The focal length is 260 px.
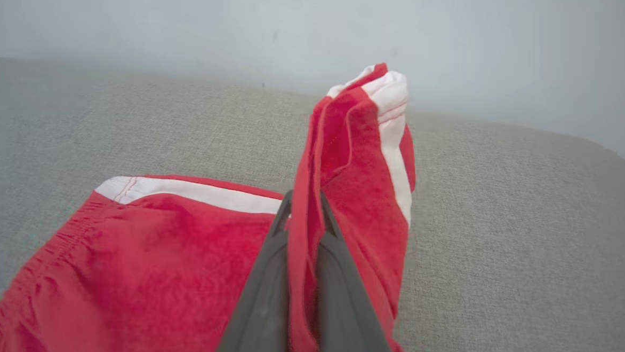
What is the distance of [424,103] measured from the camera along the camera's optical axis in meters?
0.435

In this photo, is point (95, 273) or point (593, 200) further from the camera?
point (593, 200)

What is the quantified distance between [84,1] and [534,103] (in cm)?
71.5

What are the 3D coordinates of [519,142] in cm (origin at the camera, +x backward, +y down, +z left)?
(-27.6, -3.6, -22.4)

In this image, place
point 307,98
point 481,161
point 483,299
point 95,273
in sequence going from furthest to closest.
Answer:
point 307,98 → point 481,161 → point 483,299 → point 95,273

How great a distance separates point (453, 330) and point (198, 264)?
161mm

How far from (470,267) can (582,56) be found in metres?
0.375

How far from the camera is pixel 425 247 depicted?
18.7 cm

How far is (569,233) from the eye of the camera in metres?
0.202

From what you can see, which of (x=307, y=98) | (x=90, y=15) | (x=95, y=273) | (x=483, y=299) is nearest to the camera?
(x=95, y=273)

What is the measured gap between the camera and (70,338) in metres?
0.121

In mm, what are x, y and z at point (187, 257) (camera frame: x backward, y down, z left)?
(-151, 48, 74)

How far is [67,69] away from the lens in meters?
0.322

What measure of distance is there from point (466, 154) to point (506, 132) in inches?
3.20

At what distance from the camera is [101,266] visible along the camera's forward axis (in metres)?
0.142

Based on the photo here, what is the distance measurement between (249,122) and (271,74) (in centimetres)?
21.0

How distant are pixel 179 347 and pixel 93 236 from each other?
0.085m

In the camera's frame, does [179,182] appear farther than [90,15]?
No

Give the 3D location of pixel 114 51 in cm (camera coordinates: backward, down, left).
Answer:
(-45.2, -21.7, 34.2)

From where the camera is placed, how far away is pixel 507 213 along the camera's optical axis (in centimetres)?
20.9

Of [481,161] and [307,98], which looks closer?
[481,161]

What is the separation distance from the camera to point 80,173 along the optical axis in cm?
21.2

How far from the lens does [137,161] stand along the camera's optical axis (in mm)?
223
